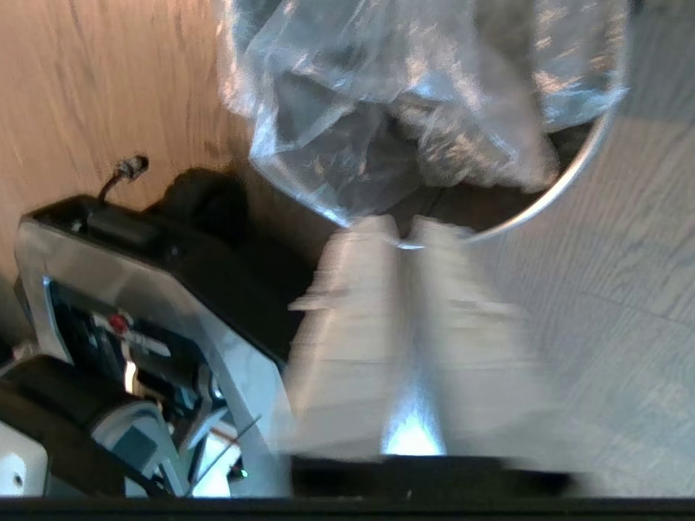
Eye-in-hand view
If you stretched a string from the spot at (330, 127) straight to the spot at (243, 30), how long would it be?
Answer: 2.8 inches
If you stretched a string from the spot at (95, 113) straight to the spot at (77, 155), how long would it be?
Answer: 5.0 inches
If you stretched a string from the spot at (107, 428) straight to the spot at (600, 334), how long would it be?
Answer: 24.2 inches
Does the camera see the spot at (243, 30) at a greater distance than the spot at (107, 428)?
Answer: no
